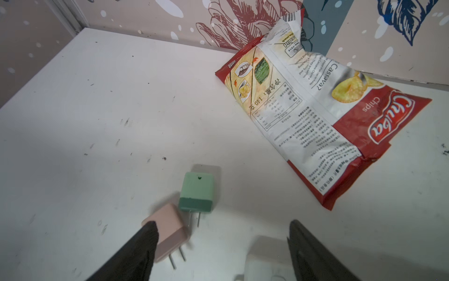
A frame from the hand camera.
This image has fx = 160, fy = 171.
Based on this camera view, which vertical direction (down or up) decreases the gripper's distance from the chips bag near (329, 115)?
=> up
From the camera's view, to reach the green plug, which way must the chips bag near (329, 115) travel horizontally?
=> left
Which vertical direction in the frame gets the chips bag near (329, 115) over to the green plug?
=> down
